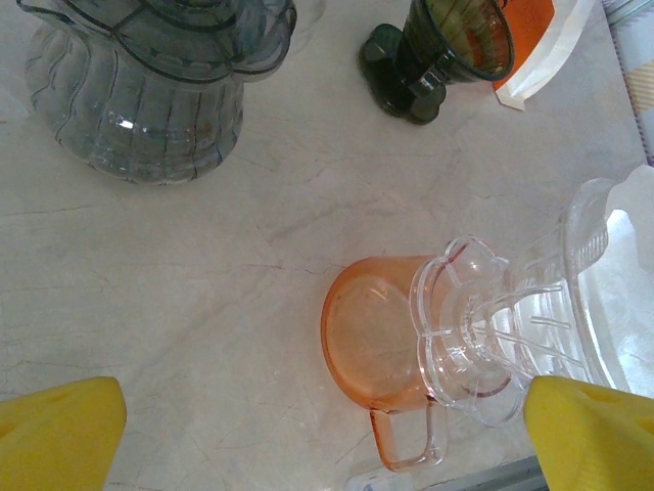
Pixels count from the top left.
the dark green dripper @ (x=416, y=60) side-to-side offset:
2.9 inches to the right.
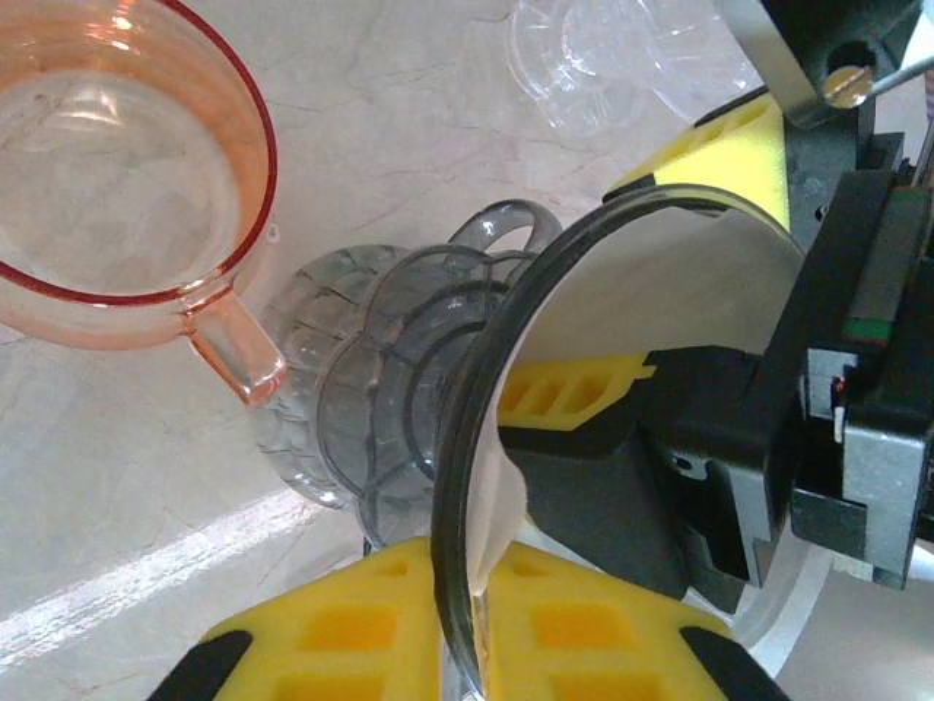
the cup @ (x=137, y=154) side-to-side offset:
4.6 inches to the left.
